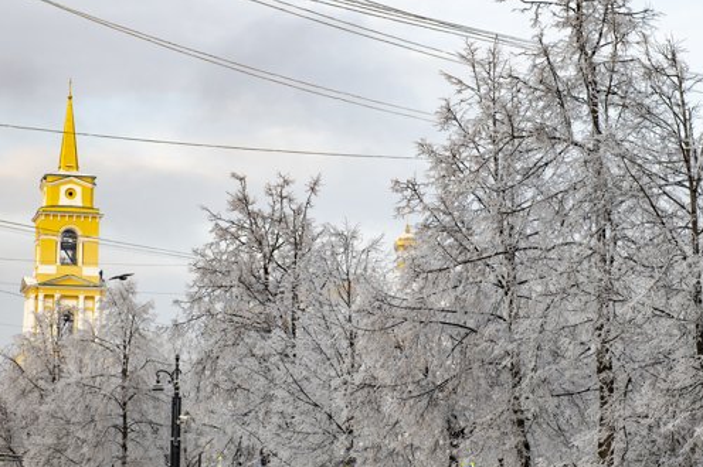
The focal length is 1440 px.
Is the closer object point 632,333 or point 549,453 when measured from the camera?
point 632,333

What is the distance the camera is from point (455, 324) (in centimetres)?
3402

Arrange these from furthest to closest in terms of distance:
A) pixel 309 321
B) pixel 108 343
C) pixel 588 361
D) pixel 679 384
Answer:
1. pixel 108 343
2. pixel 309 321
3. pixel 588 361
4. pixel 679 384

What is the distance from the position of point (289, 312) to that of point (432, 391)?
536 inches

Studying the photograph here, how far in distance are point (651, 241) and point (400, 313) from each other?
7727 mm

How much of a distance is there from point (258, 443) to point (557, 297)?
2009cm

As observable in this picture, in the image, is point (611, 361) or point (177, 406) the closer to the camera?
point (611, 361)

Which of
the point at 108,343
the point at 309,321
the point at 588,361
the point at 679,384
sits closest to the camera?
the point at 679,384

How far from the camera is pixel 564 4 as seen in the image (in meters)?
31.7

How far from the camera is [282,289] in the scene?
4837 centimetres

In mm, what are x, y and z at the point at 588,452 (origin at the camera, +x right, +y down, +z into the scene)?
(5518, 5090, 33242)

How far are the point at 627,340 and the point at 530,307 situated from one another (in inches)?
93.9

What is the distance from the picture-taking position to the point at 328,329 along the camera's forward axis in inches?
1847

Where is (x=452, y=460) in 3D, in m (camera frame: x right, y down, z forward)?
(2.84, 6.39, 40.21)

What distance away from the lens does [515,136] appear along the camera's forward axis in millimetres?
31661

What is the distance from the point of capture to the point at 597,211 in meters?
30.1

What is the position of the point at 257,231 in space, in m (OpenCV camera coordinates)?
(-3.27, -0.07, 49.99)

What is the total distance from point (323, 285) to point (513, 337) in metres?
15.8

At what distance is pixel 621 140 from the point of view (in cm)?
2977

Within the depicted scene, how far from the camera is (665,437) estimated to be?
3756 centimetres

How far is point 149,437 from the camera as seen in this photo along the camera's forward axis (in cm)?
7451

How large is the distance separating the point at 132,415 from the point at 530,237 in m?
44.3

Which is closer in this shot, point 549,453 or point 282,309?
point 549,453
